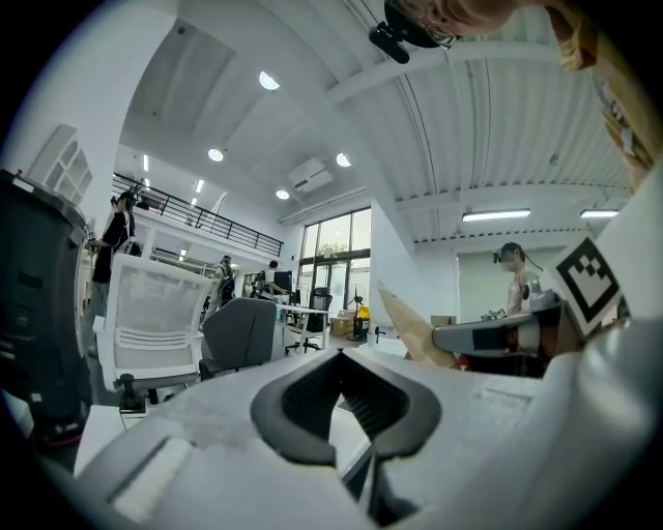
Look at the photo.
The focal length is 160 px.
Is the packet at (410, 326) nearer to the point the photo was taken from than the spot at (462, 318)? Reply YES or NO.
YES
Depth to the spot at (265, 358), please. [feet]
2.8 feet
which is deeper the spot at (433, 146) or the spot at (301, 128)
the spot at (301, 128)
